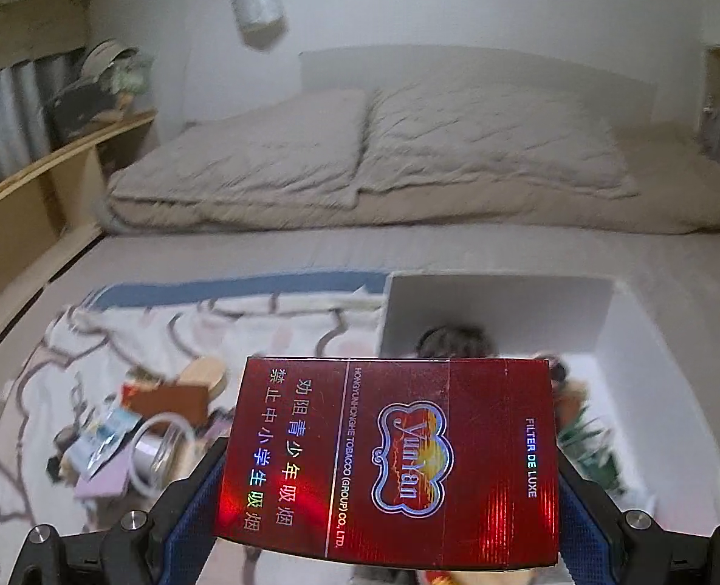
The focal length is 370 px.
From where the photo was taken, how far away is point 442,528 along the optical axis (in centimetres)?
7.0

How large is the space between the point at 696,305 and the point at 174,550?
0.73m

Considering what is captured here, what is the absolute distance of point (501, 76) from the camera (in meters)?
0.88

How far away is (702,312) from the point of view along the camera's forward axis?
439mm

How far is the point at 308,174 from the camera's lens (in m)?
0.77

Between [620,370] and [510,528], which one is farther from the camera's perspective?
[620,370]

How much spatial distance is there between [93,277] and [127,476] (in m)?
0.59

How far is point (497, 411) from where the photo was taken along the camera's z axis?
0.276 ft

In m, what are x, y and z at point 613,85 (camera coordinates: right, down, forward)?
(0.745, -0.669, 0.826)

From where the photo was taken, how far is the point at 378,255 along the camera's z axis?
2.109ft

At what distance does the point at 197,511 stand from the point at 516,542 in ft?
0.25

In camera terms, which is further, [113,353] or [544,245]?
[544,245]

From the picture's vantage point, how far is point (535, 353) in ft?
1.30

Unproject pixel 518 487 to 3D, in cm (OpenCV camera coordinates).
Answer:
(3.6, 4.4, 7.2)

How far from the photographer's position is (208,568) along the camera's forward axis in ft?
0.71

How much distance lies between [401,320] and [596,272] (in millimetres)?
409

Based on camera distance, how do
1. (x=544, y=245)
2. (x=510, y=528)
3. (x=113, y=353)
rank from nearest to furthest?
(x=510, y=528) < (x=113, y=353) < (x=544, y=245)
